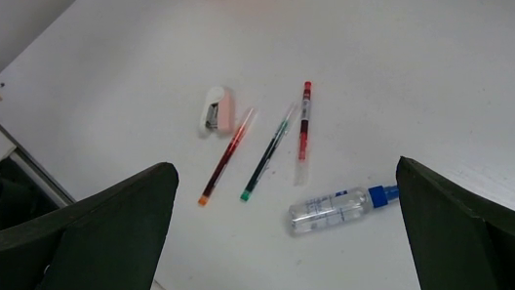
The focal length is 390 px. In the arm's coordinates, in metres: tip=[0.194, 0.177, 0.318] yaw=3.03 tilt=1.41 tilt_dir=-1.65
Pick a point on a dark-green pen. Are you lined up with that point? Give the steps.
Dark-green pen: pixel (268, 153)
Spot straight below the gripper: (358, 278)
Offset right in the picture ≈ -0.099 m
Offset up in the picture ≈ 0.149 m
Picture right, in the arm's axes = (cos(yaw), sin(yaw)) = (cos(3.03), sin(3.03)) = (-0.994, 0.111)
Picture up, in the arm's axes = (-sin(yaw), cos(yaw)) = (-0.111, -0.994)
Move = offset right × picture right + offset up × picture up = -0.099 × (-0.994, 0.111) + 0.149 × (-0.111, -0.994) = (0.082, -0.159) m
Goal = tip + move = (0.194, 0.177) + (0.082, -0.159) = (0.276, 0.018) m
Distance to move = √(0.082² + (-0.159)²) = 0.179 m
Lined up (within 0.02 m)? 0.179 ≥ 0.02, so no
